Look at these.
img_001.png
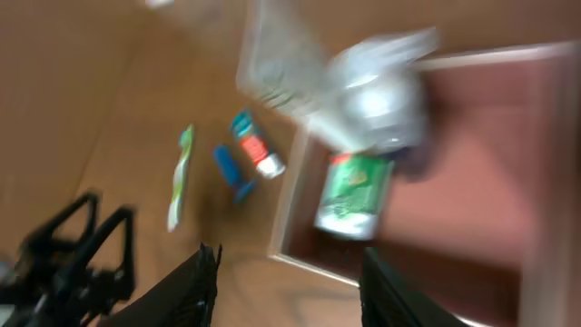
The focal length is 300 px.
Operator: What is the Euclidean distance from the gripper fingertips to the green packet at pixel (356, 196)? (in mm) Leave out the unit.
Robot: 223
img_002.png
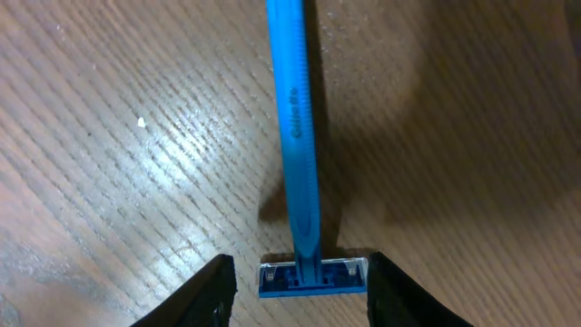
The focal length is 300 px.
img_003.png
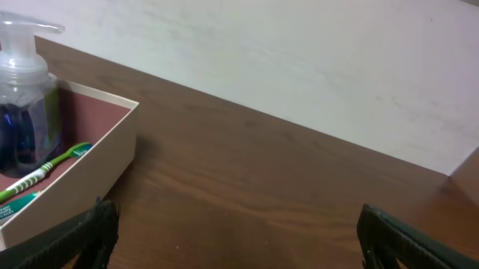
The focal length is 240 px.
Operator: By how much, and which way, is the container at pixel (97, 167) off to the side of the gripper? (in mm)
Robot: left by 137
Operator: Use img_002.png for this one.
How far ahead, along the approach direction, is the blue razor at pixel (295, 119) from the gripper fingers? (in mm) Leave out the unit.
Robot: 14
